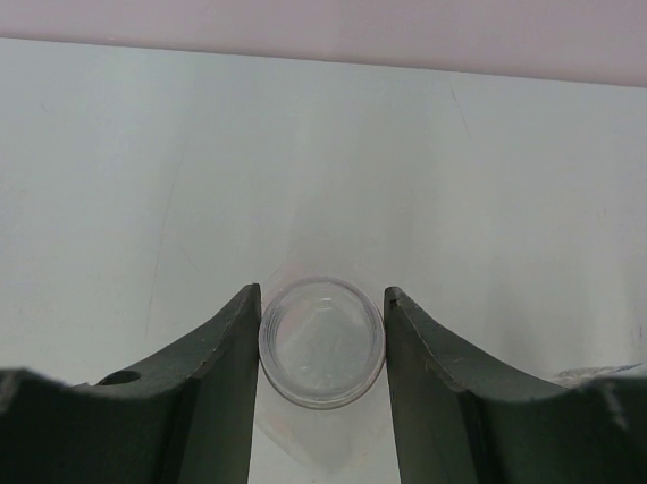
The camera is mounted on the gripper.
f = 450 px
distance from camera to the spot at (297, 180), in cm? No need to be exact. 39 centimetres.
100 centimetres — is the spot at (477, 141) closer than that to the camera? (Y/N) Y
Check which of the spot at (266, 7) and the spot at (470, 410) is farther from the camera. The spot at (266, 7) lies farther out.
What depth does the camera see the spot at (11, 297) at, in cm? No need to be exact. Approximately 37 centimetres.
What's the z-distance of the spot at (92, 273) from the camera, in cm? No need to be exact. The spot at (92, 273) sits about 37 centimetres away.
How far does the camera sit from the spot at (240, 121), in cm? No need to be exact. Estimated at 42 centimetres.
